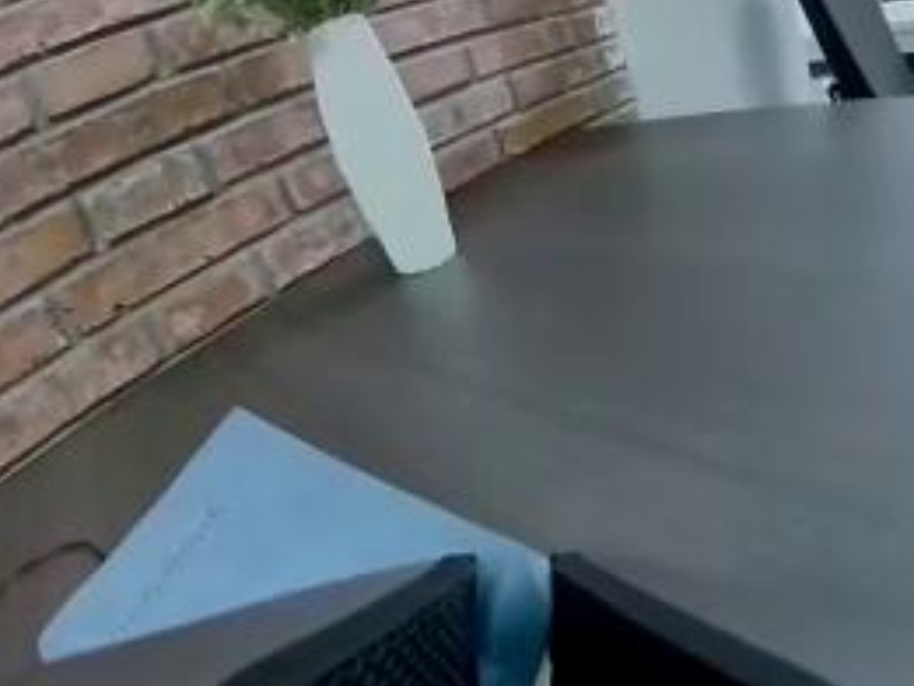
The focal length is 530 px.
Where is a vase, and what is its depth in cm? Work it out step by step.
Position in the image: (383, 155)
Opposite edges: (336, 161), (422, 129)
Span in the image = √((422 - 336)² + (161 - 129)²) = 92 px
Physical span ≈ 7.2 cm
Distance from the camera = focal length · physical span / span in the image = 530 · 7.2 / 92 = 41.5 cm
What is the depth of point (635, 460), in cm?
19.0
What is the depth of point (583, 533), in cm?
16.9
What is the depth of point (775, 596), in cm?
12.8
